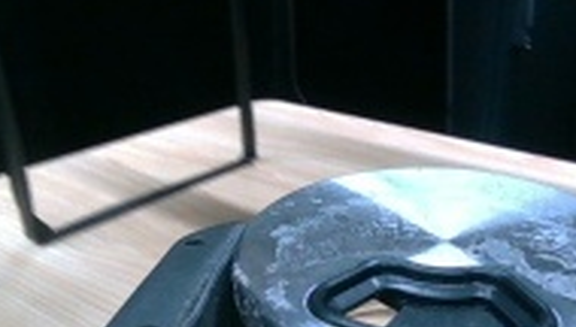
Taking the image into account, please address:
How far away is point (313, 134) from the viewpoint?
2.093 feet

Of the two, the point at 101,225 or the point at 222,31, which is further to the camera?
the point at 222,31

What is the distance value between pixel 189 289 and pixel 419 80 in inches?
58.35

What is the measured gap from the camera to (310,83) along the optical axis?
1.679 meters

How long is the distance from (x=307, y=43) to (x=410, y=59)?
273 mm

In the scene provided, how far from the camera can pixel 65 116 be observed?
51.90 inches

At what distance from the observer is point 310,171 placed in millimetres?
547

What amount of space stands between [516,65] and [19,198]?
1.404m

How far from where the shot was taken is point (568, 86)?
1.943 m

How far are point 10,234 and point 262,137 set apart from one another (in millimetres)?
249

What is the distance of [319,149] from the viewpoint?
0.599 meters

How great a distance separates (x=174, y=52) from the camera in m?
1.467

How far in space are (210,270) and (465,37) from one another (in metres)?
1.526

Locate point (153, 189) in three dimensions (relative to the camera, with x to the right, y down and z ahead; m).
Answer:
(-0.103, 0.021, 0.530)

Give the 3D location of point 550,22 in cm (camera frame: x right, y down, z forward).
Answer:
(70.0, -37.6, 171.8)

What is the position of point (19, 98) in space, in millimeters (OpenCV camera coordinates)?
(-471, -111, 1255)

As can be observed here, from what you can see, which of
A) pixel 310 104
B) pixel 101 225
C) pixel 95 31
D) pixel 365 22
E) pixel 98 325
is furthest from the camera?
pixel 310 104

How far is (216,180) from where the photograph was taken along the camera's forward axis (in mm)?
538

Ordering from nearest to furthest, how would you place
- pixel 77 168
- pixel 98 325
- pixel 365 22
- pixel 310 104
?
pixel 98 325
pixel 77 168
pixel 365 22
pixel 310 104

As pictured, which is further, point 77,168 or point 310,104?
point 310,104

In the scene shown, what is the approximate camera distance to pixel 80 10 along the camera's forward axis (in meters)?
1.307

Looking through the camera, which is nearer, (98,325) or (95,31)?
(98,325)

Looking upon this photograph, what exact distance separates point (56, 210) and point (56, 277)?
4.15 inches
